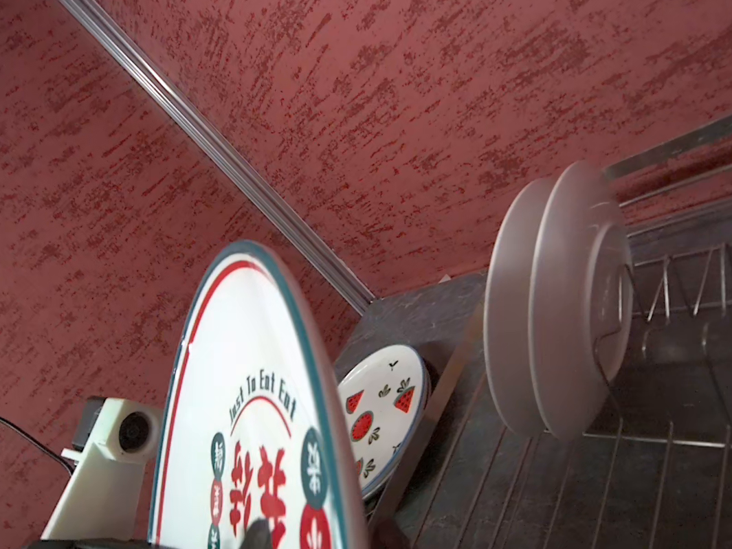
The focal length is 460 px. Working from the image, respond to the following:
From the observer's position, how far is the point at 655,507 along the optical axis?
317 mm

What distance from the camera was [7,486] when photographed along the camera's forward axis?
0.596 m

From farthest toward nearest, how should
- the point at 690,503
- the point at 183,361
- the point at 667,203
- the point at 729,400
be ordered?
the point at 667,203 → the point at 729,400 → the point at 690,503 → the point at 183,361

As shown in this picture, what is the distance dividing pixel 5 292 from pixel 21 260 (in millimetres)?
51

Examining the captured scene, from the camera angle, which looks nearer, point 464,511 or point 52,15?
point 464,511

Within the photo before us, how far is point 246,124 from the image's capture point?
30.66 inches

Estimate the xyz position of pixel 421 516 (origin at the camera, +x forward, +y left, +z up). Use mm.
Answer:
(444, -50, -215)

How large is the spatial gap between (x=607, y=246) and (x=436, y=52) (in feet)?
1.003

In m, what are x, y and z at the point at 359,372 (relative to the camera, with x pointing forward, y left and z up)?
(0.648, 0.013, -0.127)

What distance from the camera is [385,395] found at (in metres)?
0.578

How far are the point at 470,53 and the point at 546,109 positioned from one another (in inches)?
3.79

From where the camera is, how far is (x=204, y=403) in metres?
0.192

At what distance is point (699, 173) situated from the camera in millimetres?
491

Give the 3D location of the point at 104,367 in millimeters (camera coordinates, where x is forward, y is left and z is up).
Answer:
(690, 419, -138)

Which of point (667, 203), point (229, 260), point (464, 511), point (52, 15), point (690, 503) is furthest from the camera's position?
point (52, 15)

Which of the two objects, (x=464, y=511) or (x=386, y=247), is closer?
(x=464, y=511)

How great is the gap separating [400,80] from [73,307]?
0.578 m

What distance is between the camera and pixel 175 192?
806 millimetres

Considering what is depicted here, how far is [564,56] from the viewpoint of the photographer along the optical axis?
0.467 meters

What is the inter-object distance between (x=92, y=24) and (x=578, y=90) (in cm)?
77.0

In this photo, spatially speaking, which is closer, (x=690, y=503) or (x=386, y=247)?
(x=690, y=503)

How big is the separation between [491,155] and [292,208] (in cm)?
42.8

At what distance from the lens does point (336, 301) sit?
953 mm
